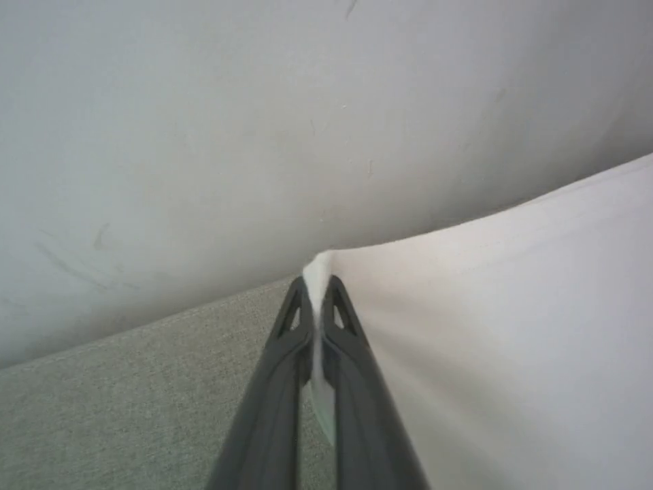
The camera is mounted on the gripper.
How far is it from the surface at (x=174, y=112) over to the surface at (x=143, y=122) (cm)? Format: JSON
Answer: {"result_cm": 1.9}
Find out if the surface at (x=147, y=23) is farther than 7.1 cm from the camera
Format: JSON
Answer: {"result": true}
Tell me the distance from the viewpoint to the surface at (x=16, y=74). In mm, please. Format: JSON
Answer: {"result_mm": 159}
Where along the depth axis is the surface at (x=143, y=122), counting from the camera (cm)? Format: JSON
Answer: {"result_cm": 19.5}
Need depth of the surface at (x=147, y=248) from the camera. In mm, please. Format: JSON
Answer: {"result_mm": 273}
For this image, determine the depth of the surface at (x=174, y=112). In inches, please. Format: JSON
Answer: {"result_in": 7.7}
